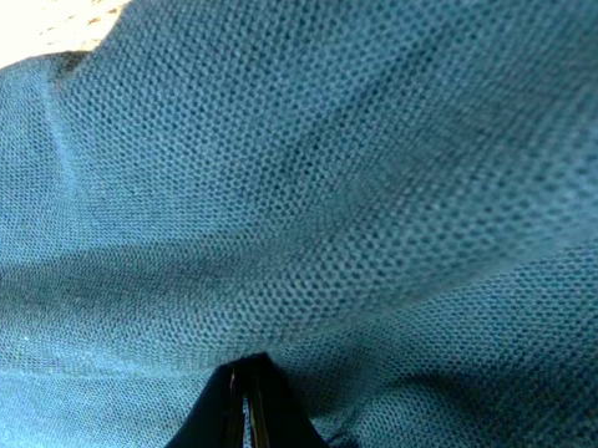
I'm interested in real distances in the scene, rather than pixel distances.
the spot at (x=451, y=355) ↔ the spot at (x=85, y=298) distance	86 mm
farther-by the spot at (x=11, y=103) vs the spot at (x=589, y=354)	25 mm
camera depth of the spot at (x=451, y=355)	82 mm
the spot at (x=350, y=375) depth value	88 mm
